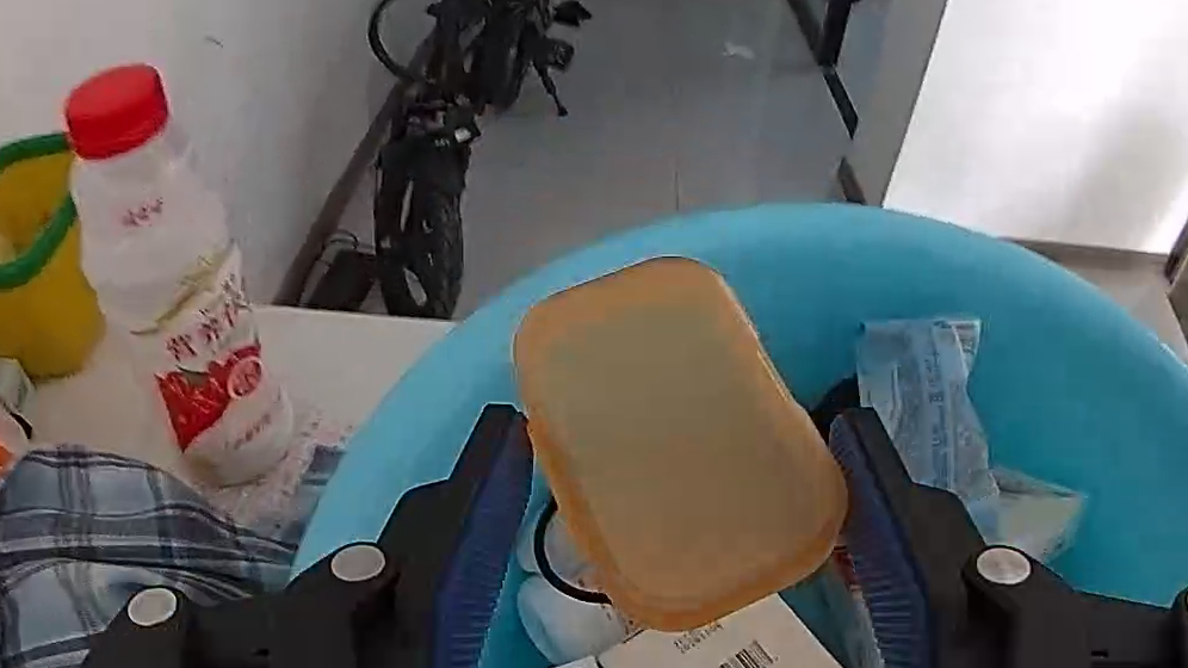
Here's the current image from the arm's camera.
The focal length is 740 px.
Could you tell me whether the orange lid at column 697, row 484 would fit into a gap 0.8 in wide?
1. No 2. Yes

1

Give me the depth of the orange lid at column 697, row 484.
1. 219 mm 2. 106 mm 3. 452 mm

2

